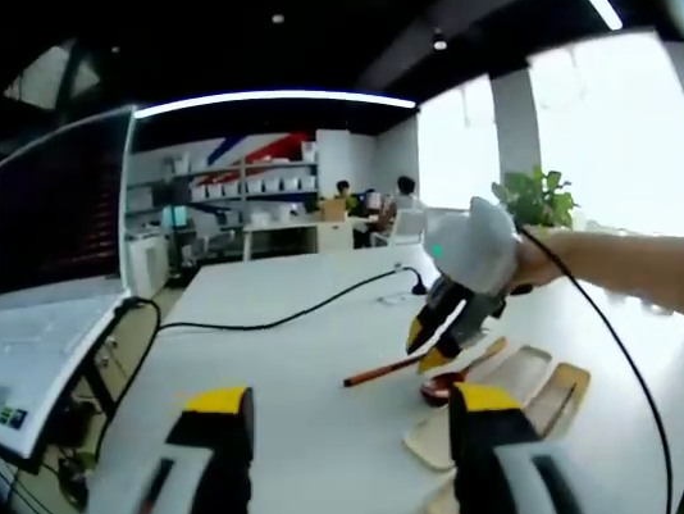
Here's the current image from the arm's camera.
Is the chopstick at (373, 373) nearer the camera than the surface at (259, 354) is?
Yes
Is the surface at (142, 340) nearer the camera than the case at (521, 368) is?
No
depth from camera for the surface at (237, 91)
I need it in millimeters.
2996 mm
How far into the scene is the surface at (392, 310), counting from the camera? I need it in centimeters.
48.4 cm
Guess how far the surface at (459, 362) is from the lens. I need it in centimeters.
30.1 cm
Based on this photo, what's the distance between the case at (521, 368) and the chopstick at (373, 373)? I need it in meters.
0.192 m
